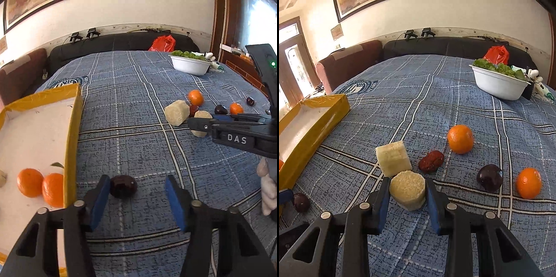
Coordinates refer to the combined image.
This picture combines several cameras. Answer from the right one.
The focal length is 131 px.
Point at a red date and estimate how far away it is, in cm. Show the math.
Position in the image: (431, 161)
Edge pixels: (421, 171), (441, 152)
Apparent size = √((441 − 421)² + (171 − 152)²) = 28 px
Physical size ≈ 3.0 cm
Depth = focal length × physical size / apparent size = 131 × 3.0 / 28 = 14.0 cm
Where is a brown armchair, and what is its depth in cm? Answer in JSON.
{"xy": [344, 62], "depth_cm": 108.0}
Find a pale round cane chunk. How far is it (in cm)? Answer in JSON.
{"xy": [407, 192], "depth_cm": 10.3}
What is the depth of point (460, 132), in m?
0.14
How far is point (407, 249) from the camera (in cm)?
9.2
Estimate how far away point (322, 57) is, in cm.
195.4
